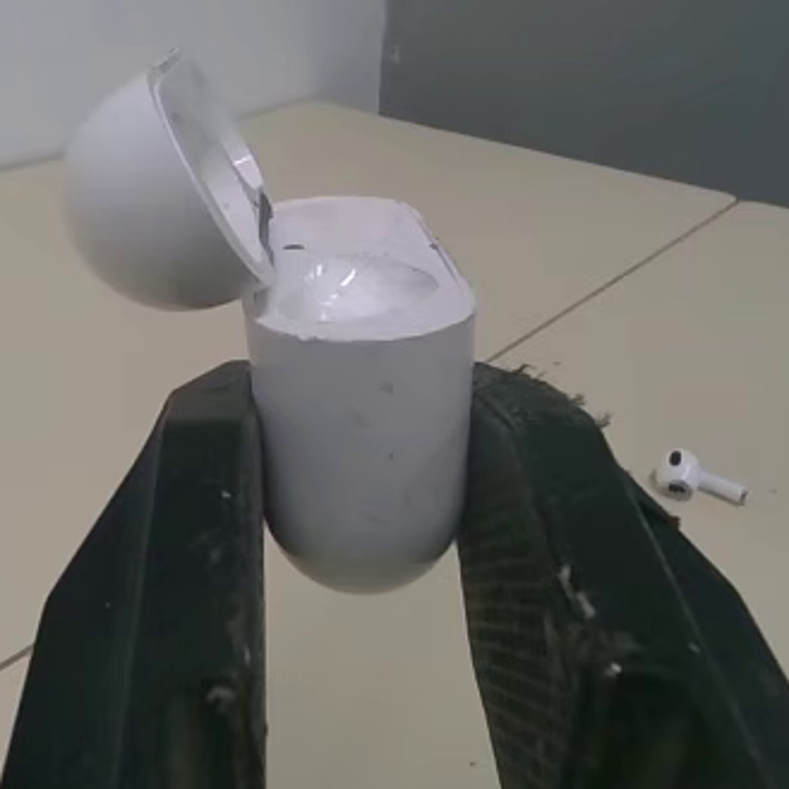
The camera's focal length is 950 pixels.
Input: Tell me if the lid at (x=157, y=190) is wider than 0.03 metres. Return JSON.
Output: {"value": false}
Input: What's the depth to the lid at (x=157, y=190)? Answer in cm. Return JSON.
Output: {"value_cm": 8}
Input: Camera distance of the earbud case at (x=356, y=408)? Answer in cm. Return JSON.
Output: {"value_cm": 8}
